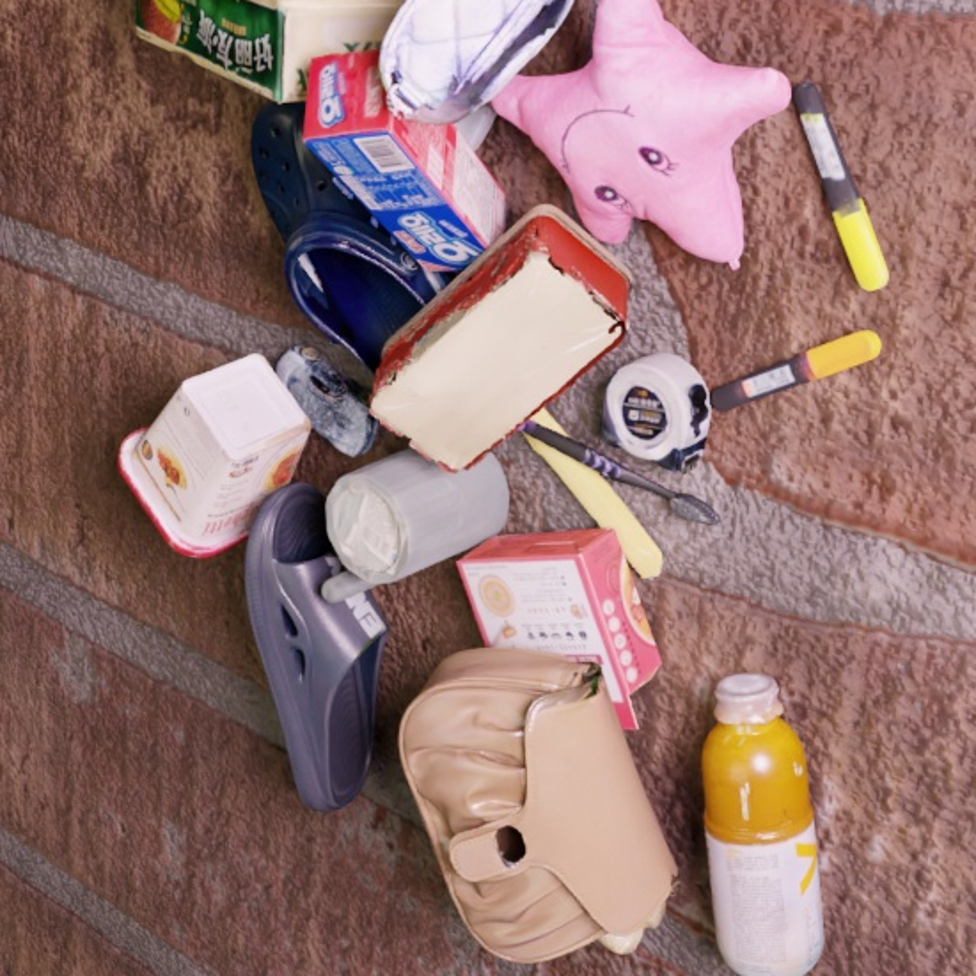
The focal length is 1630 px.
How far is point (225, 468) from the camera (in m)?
1.167
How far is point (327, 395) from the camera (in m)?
1.200
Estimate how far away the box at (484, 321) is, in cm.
102.1
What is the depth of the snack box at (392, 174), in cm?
98.8
